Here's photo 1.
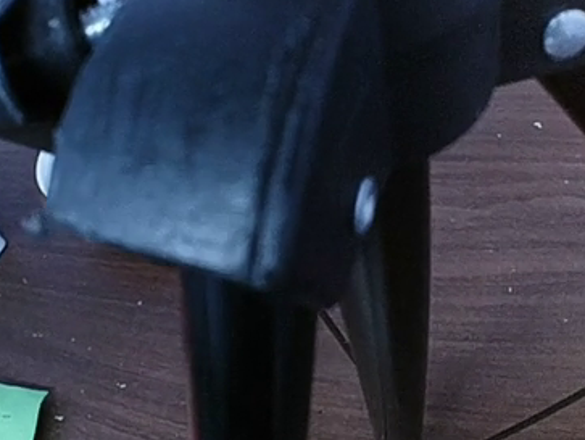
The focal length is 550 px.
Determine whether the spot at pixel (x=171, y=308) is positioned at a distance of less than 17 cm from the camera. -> no
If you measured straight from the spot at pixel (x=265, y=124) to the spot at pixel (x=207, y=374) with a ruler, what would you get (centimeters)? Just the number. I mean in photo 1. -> 2.5
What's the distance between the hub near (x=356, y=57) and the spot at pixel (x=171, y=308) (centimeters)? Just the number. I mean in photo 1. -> 32.1
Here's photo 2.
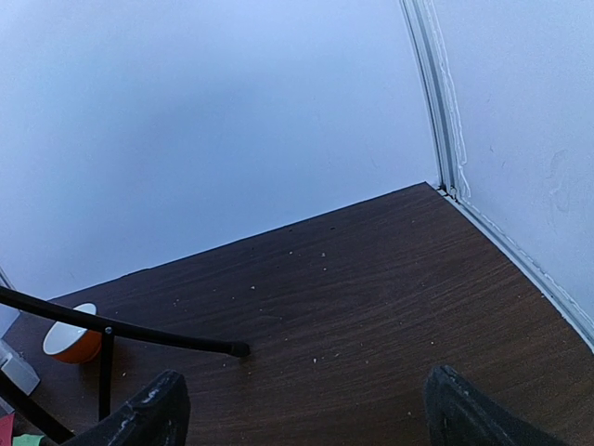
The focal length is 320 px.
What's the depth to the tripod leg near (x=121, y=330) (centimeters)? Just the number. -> 22.3
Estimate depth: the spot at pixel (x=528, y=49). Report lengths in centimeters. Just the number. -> 23.6
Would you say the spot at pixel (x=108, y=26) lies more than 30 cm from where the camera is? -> yes
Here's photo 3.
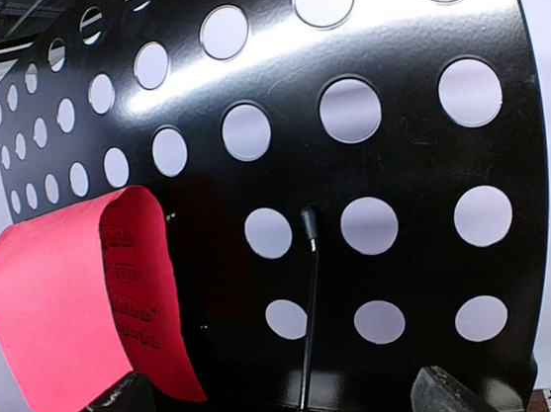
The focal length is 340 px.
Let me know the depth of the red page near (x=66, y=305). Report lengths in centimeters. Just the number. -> 13.3
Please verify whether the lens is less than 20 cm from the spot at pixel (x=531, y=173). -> yes
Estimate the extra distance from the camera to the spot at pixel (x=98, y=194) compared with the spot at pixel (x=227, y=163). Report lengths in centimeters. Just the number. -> 4.4
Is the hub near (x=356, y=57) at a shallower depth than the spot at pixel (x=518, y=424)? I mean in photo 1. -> yes
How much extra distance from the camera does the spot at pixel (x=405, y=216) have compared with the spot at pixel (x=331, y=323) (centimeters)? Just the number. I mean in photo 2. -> 14.0
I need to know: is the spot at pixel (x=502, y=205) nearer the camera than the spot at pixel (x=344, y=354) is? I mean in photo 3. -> yes
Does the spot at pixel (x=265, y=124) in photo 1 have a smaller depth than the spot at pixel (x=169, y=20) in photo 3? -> yes
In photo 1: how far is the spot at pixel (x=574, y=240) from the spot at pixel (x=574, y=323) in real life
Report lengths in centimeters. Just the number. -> 5.5
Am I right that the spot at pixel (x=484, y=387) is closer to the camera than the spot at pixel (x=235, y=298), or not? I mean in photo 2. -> yes
